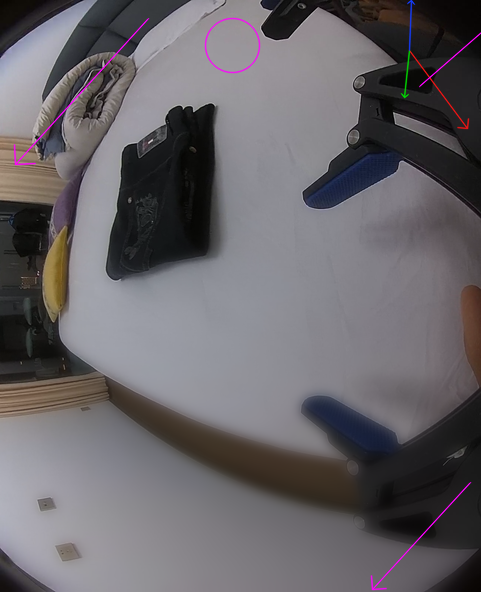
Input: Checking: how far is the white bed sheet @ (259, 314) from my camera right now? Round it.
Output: Approximately 22 cm.
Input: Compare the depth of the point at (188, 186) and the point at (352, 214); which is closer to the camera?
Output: The point at (352, 214).
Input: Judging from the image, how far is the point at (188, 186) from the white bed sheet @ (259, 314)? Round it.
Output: Approximately 18 cm.
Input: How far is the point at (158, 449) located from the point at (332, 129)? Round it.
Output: Approximately 179 cm.
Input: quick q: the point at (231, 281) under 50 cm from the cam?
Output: Yes.
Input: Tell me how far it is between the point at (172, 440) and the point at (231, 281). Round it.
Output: Approximately 166 cm.
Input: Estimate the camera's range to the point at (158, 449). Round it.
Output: Approximately 130 cm.
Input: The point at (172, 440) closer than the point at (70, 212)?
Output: No.
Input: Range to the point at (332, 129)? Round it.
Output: Approximately 16 cm.
